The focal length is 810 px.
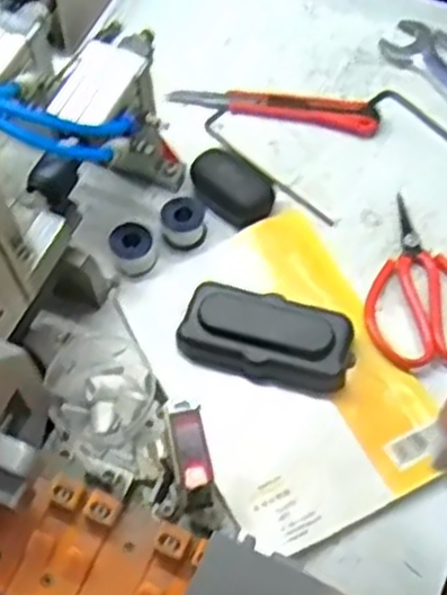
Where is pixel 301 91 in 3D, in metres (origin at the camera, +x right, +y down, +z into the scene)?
(0.059, -0.155, 0.629)

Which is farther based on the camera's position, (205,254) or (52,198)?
(205,254)

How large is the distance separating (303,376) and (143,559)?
0.19 meters

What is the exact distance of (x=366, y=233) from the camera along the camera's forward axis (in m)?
0.56

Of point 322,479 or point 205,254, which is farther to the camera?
point 205,254

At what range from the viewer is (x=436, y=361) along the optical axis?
1.660 feet

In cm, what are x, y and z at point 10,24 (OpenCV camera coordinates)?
(-13.4, -17.1, 52.0)

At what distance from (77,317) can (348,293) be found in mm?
179

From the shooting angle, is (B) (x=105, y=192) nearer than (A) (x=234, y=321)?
No

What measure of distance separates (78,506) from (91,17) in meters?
0.44

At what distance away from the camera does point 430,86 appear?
0.62 metres

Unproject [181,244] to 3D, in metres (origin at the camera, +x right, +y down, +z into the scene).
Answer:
(-0.029, -0.036, 0.558)

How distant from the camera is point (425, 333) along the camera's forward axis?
51.5 cm

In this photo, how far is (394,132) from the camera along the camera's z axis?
59.8 centimetres

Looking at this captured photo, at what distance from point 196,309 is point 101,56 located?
0.17m

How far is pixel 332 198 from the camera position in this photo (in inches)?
22.56

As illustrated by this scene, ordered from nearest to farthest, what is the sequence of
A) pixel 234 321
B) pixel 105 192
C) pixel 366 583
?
pixel 366 583 < pixel 234 321 < pixel 105 192

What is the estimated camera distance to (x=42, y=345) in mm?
485

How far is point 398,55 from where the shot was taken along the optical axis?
63.3 cm

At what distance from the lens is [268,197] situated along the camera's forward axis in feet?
1.82

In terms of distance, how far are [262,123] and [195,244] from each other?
11.3 centimetres

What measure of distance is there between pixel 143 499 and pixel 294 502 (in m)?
0.09

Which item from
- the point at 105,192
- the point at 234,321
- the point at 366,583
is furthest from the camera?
the point at 105,192
